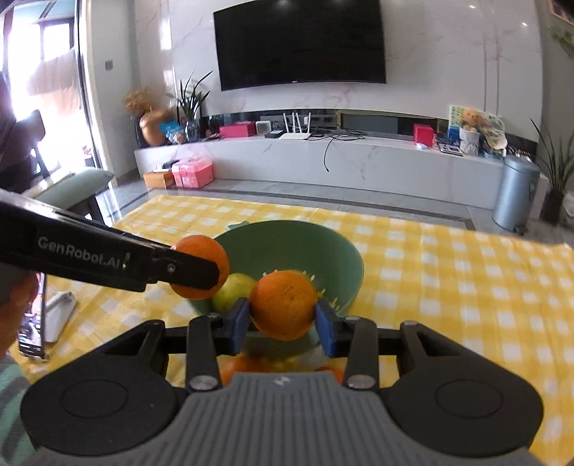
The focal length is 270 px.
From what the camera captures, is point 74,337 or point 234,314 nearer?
point 234,314

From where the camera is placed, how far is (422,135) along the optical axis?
57.42 inches

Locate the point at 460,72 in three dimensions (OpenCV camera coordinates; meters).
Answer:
(1.132, -1.078, 1.179)

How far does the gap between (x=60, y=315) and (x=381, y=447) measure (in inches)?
19.08

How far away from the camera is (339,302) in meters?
0.317

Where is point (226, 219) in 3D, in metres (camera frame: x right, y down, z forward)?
(-0.121, -0.048, 0.560)

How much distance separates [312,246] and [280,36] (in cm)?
174.8

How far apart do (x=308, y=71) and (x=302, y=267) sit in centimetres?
162.3

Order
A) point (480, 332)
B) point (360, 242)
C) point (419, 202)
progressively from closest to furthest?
point (480, 332)
point (360, 242)
point (419, 202)

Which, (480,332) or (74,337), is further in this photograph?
(74,337)

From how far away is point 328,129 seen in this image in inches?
69.49

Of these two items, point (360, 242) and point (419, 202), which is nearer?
point (360, 242)

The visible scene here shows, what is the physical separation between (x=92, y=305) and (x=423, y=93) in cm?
191.0

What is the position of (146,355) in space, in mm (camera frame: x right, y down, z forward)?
(-39, 33, 65)

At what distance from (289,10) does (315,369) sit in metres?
1.957

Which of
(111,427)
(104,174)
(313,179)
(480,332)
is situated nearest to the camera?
(111,427)

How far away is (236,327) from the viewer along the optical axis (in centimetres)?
10.6

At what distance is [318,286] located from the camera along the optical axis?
363 mm

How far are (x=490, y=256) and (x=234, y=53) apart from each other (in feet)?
6.538

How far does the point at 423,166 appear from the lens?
4.634ft

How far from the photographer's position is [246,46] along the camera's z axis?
1.537m

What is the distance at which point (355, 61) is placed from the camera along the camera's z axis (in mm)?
1365

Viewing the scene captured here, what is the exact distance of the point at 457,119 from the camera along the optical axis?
1.337 meters
